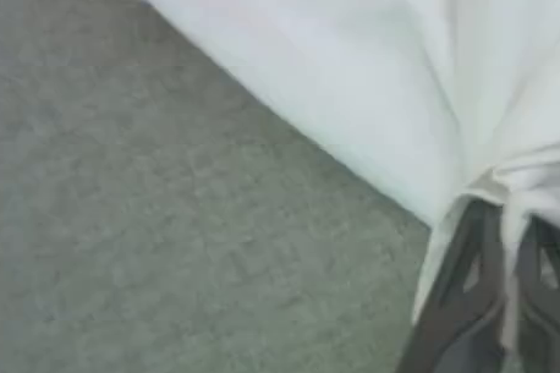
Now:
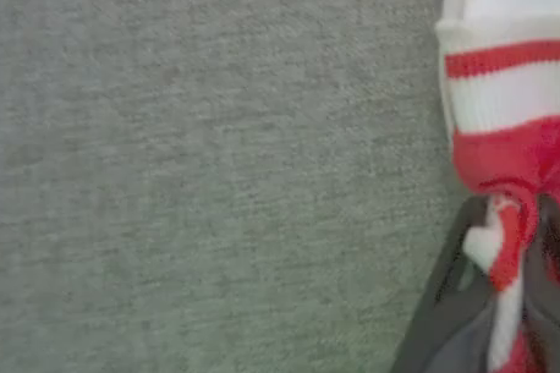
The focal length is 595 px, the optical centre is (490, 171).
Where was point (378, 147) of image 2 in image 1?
[76, 170]
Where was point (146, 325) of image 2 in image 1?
out of view
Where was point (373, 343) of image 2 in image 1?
[101, 344]
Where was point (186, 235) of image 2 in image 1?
out of view
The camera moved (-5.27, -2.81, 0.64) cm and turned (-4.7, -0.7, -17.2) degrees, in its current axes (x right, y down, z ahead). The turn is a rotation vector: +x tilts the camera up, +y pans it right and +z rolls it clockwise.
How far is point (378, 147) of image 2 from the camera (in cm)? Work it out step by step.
Match in image 1: (76, 170)
Lens distortion: too large to triangulate
Depth ≈ 10.5 cm
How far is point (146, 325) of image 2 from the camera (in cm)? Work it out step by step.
Match in image 1: out of view, so can't triangulate
Depth ≈ 9.8 cm
